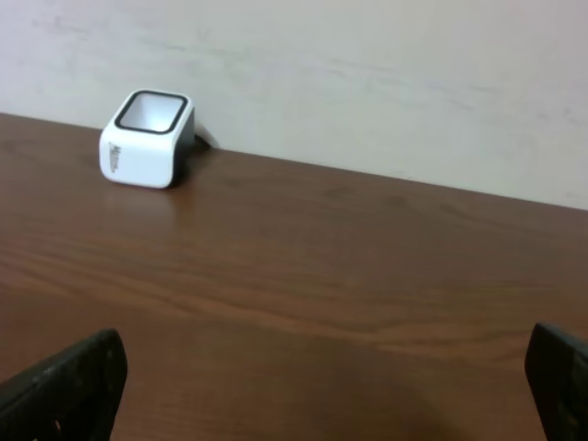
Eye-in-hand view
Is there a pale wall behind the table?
Yes, there is a pale wall behind the table.
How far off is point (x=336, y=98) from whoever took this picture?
0.572 metres.
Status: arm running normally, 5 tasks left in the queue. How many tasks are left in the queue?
There are 5 tasks left in the queue.
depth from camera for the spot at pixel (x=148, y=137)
0.479 metres.
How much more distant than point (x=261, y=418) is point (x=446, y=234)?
0.227 metres.
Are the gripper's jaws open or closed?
Open, with nothing between them
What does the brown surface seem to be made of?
It seems to be made of dark wood.
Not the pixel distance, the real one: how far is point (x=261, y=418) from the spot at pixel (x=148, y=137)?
0.348 metres.
